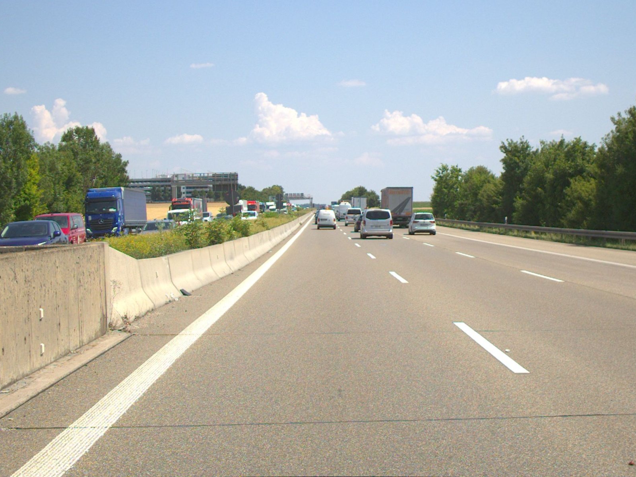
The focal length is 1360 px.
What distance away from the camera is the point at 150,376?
1306 cm

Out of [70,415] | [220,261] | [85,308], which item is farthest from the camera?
[220,261]

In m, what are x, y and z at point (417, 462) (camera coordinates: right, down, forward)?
(0.62, 1.39, 8.50)

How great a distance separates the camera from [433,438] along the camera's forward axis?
9441 millimetres

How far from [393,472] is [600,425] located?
8.44 feet

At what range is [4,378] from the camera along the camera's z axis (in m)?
11.1

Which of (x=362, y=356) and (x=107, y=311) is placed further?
(x=107, y=311)

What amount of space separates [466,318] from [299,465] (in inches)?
469

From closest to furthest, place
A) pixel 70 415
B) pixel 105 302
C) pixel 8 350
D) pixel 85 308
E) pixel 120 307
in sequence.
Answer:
pixel 70 415 → pixel 8 350 → pixel 85 308 → pixel 105 302 → pixel 120 307

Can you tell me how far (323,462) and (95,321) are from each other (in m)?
7.32

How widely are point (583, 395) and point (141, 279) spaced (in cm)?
1021

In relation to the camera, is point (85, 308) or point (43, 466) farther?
point (85, 308)

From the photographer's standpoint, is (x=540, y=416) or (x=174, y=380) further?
(x=174, y=380)

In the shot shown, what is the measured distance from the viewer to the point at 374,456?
8.71m

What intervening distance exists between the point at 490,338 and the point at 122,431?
815cm

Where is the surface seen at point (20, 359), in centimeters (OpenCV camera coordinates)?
(-254, 103, 1167)

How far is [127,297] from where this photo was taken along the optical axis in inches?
742

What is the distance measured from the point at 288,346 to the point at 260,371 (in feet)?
8.56

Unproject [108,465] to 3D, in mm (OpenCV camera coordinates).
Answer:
(-1289, 1387, 8394)

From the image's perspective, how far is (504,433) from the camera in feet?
31.9

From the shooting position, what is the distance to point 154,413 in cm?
1051

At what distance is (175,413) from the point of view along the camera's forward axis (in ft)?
34.7

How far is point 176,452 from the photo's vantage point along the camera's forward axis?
882cm
